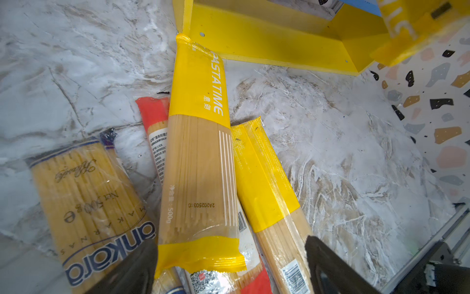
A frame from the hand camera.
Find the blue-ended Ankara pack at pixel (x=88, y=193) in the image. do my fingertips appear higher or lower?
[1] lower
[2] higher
1
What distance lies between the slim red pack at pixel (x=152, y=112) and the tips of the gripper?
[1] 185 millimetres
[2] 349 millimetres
1
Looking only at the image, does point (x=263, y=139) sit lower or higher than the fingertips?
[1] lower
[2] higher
2
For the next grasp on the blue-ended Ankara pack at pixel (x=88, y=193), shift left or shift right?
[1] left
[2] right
1
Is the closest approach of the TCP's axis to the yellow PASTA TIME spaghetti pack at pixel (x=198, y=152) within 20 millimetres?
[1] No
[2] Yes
1
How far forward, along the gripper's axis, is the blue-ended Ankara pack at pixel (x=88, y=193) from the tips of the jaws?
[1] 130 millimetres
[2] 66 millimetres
2
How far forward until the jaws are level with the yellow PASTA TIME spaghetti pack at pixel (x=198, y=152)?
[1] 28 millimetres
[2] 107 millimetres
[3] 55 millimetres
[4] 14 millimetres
2
